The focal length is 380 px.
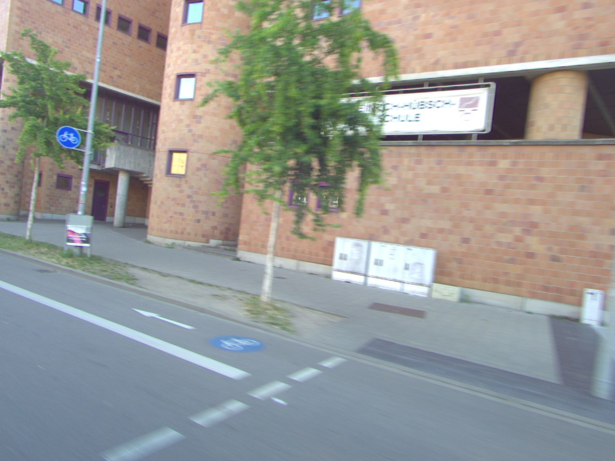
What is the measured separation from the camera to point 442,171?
11.5 m

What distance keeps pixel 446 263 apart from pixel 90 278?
373 inches

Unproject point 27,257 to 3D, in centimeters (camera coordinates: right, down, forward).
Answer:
(-771, 71, 1050)

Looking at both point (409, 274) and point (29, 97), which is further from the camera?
point (29, 97)

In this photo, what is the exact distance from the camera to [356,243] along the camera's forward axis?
12157 mm

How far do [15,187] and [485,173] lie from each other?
76.9ft

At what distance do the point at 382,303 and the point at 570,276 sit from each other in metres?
5.03

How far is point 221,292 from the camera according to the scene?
29.6ft

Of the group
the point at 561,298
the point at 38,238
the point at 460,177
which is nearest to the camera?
the point at 561,298

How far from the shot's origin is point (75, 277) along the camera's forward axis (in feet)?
29.5

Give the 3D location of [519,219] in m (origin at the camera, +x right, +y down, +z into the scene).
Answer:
(5.85, -0.30, 10.39)

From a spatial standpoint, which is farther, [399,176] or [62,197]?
[62,197]

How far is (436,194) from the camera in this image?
11507 mm

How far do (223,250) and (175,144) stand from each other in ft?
16.8

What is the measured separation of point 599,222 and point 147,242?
17.3m

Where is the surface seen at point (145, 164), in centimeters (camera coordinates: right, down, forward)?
(-998, -389, 2364)

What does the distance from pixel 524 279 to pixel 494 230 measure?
150 centimetres

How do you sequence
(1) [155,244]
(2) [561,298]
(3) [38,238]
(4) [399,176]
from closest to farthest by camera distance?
(2) [561,298], (4) [399,176], (3) [38,238], (1) [155,244]

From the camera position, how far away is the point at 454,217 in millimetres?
11221

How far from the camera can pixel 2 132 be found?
811 inches

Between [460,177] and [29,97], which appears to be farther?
[29,97]

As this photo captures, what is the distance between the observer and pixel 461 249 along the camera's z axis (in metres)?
11.0

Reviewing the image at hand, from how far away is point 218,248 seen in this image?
669 inches
